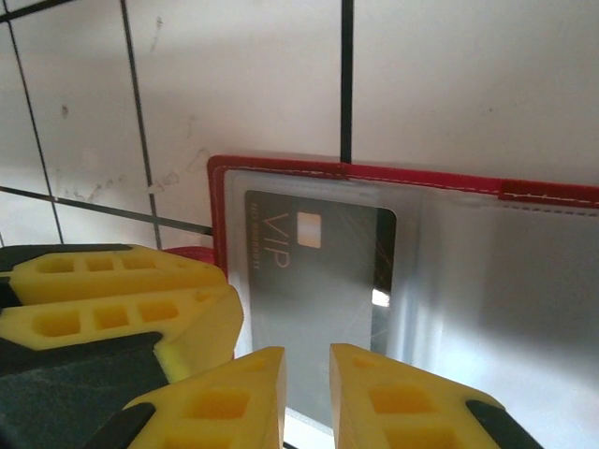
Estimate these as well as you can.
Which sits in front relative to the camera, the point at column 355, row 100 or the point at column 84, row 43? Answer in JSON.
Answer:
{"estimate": "point at column 355, row 100"}
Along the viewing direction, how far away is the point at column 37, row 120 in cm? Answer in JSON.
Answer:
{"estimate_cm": 21.0}
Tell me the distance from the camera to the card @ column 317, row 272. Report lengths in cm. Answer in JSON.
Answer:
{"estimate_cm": 12.1}
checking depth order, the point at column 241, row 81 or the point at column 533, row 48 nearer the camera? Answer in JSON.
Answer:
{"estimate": "point at column 533, row 48"}
